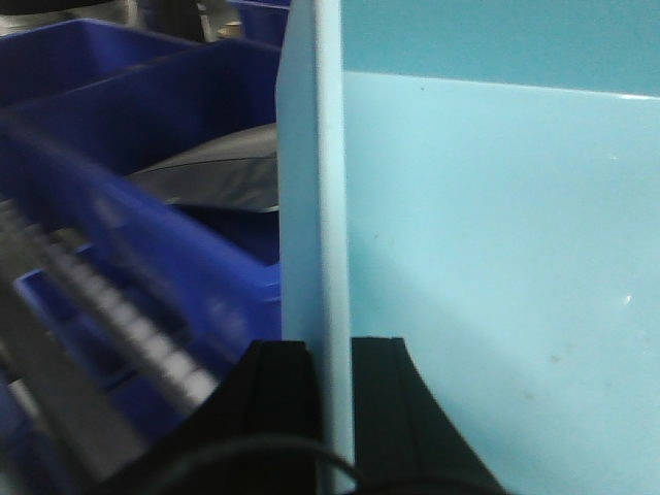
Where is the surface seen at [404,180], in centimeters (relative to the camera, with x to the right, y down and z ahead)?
(3.5, -1.8, 20.7)

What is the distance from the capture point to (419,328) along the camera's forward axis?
0.636 feet

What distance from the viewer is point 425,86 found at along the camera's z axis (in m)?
0.217

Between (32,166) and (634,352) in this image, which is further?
(32,166)

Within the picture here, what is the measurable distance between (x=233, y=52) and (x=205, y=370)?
0.480 m

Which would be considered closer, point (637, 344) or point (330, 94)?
point (330, 94)

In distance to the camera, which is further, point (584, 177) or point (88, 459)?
point (88, 459)

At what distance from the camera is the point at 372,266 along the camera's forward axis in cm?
19.9

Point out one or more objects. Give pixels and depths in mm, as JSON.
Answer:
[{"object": "roller rail", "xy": [113, 308], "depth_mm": 559}]

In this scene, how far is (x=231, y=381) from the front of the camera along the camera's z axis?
0.297ft

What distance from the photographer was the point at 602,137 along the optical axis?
21.5 cm

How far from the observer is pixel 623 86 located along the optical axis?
215 mm

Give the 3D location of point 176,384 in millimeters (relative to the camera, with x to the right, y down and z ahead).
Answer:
(-127, 145, 465)

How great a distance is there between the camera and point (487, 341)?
0.636 ft

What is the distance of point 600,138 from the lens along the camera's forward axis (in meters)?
0.215

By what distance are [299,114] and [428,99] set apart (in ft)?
0.301

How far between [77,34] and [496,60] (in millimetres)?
937
